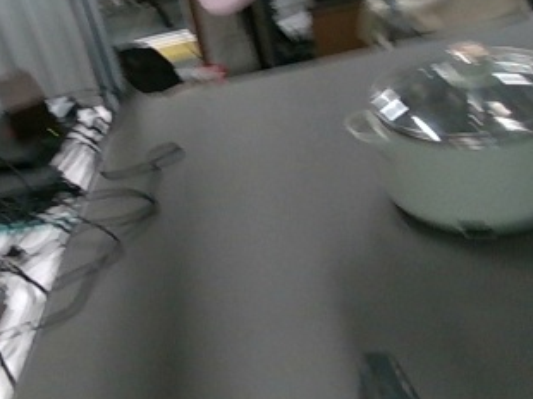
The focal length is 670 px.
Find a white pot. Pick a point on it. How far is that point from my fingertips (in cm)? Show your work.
Where the fingertips would meet: pixel (166, 396), depth: about 16.4 cm
White pot: pixel (475, 133), depth: about 73.4 cm
Ahead = object depth - fingertip depth = 73.4 - 16.4 = 57.0 cm
Right of the fingertips: about 30.5 cm
Down from the fingertips: about -7.5 cm
Total distance = sqrt(ahead^2 + right^2 + down^2) = sqrt(57.0^2 + 30.5^2 + (-7.5)^2) = 65.1 cm
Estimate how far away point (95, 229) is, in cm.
101.5
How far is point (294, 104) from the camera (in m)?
1.233
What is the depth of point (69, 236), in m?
1.019
